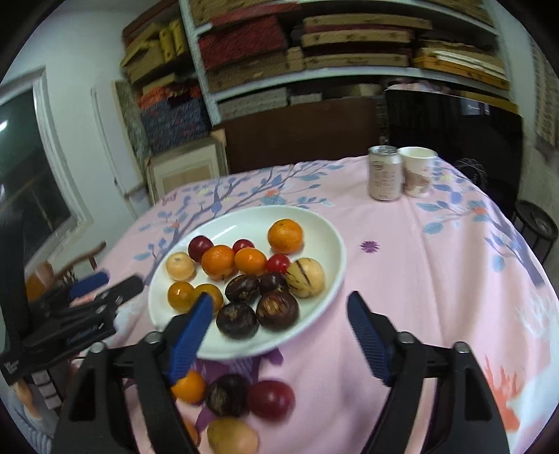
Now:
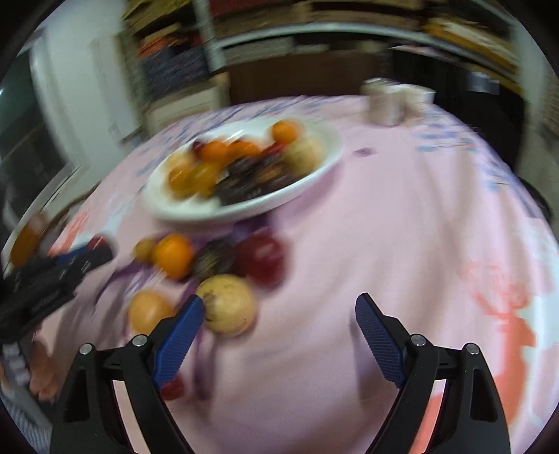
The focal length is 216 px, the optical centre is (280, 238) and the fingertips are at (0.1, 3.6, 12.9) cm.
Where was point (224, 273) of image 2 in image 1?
[231, 415]
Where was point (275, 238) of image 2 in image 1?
[281, 378]
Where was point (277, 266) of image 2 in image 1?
[283, 409]
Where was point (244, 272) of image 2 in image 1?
[252, 411]
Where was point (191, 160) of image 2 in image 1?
[193, 263]
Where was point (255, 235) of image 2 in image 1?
[261, 383]
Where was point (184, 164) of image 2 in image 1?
[185, 268]
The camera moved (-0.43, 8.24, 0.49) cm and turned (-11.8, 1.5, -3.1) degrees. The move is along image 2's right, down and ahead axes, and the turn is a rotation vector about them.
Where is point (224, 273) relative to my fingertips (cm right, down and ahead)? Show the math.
Same point in image 1: (231, 415)
Lens distortion: too large to triangulate
Depth ≈ 15.0 cm
Right of the camera ≈ -4.1 cm
Down from the camera ≈ 2.5 cm
Offset = (right, down, depth) - fingertips = (-4.1, 2.5, 15.0) - (0.1, 3.6, 12.9) = (-4.2, -1.1, 2.1) cm
If I closed now, would that point be between the fingertips? no
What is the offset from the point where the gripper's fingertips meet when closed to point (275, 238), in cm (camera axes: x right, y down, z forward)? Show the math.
Same point in image 1: (281, 378)
Lens distortion: too large to triangulate
Depth ≈ 14.6 cm
Right of the camera = (x - centre x) × depth / focal length = (275 - 280) × 14.6 / 216 = -0.3 cm
Down from the camera = (y - centre y) × depth / focal length = (238 - 238) × 14.6 / 216 = 0.0 cm
Offset = (right, down, depth) - fingertips = (-0.3, 0.0, 14.6) - (0.1, 3.6, 12.9) = (-0.4, -3.6, 1.7) cm
If I closed now, would that point be between the fingertips? no
